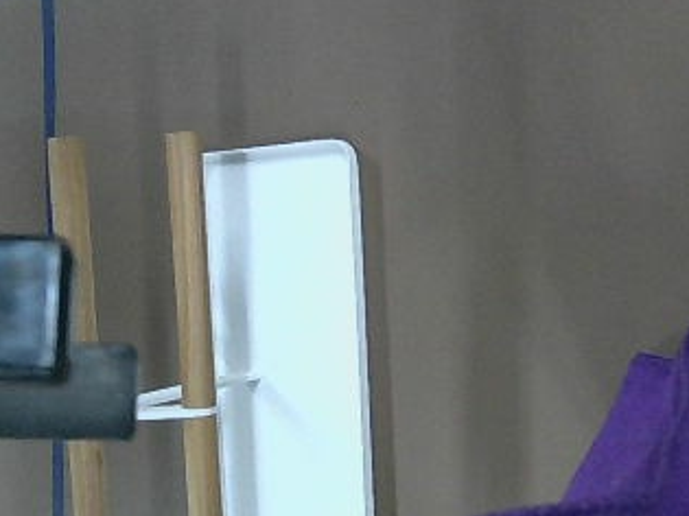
Operator: how far away is pixel [351, 5] from the camera in this shot
Measure in m. A rough figure will do. Just the number.
Robot: 0.51
Operator: How much distance separates the camera from pixel [401, 36]? Measure in m. A rough figure will do. Just the number.
Robot: 0.50
Operator: From where the camera sits, does pixel [449, 331] lie nearer than pixel [670, 484]? Return a boolean.
Robot: False
Operator: Which is the closer of the two, pixel [246, 127] or pixel [561, 90]?
Robot: pixel [561, 90]
Operator: how far apart pixel [449, 331] and pixel [246, 127]
Measure in m. A rough figure will do. Just the number.
Robot: 0.16
Operator: how far is pixel [670, 484] from pixel [95, 40] in real life
Measure in m. A rough figure will do. Just the number.
Robot: 0.46
Operator: If I'm looking through this camera, how far away is pixel [95, 40]? Measure in m. A rough figure will do. Just the number.
Robot: 0.60
